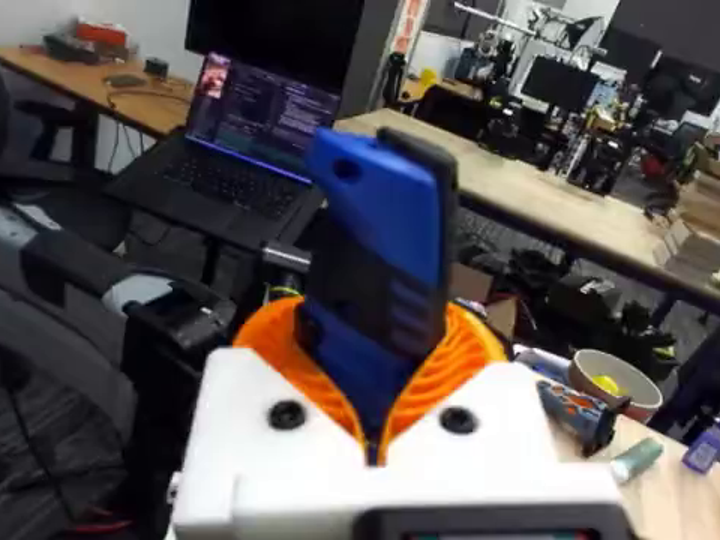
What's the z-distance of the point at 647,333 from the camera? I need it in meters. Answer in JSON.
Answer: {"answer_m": 2.42}
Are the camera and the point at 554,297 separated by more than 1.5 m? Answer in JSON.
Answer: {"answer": true}
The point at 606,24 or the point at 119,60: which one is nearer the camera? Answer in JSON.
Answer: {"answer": "point at 119,60"}
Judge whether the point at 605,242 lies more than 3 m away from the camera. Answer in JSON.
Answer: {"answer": false}
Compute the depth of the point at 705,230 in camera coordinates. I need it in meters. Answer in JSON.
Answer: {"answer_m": 2.21}
